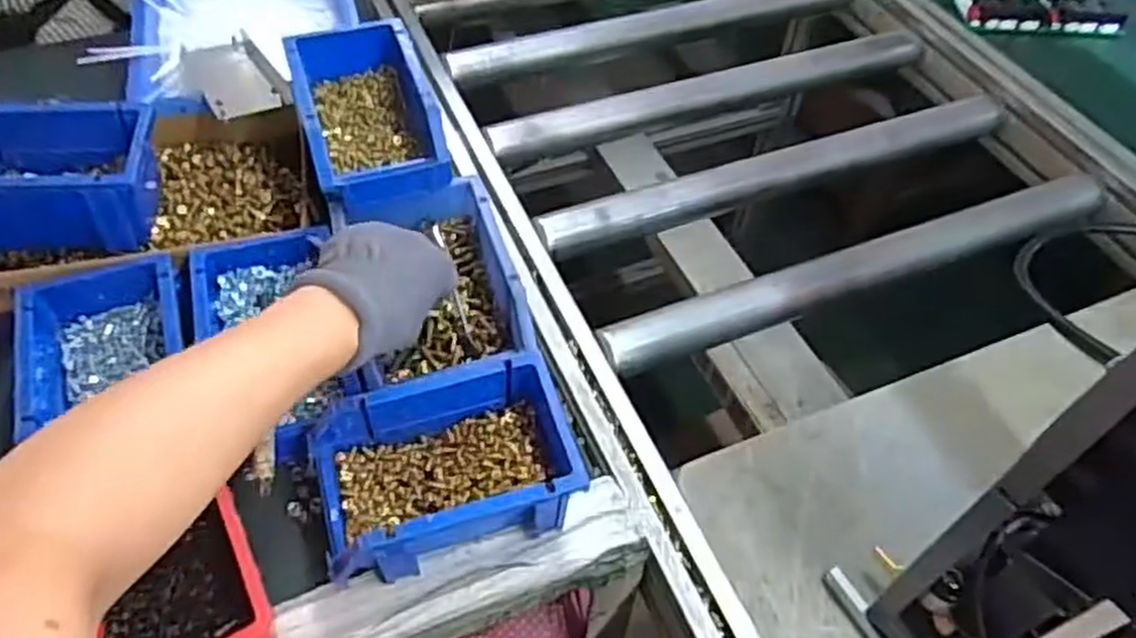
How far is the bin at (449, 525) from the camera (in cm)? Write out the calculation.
Opposite edges: (322, 507), (570, 426)
True span ≈ 16.8 cm
Span in the image = √((570 - 322)² + (507 - 426)²) = 261 px
Focal length ≈ 770 px
Depth = focal length × true span / span in the image = 770 × 16.8 / 261 = 49.6 cm
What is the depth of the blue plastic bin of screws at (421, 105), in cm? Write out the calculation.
Opposite edges: (355, 26), (389, 197)
True span ≈ 14.1 cm
Span in the image = √((389 - 355)² + (197 - 26)²) = 174 px
Depth = focal length × true span / span in the image = 770 × 14.1 / 174 = 62.4 cm
